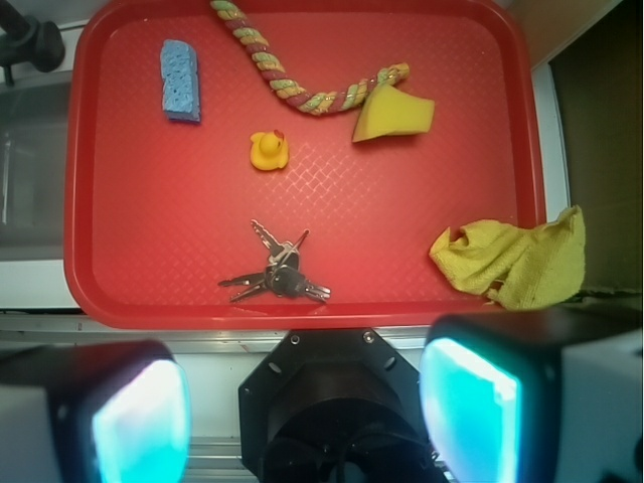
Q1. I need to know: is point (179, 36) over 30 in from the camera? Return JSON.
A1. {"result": false}

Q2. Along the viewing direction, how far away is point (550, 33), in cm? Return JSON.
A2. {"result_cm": 25.9}

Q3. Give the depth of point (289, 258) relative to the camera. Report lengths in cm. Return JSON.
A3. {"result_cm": 28.1}

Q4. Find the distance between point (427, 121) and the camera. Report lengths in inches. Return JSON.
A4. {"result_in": 10.6}

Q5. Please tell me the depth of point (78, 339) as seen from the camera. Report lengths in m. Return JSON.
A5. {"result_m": 0.285}

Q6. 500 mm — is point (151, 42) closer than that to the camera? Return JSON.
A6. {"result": true}

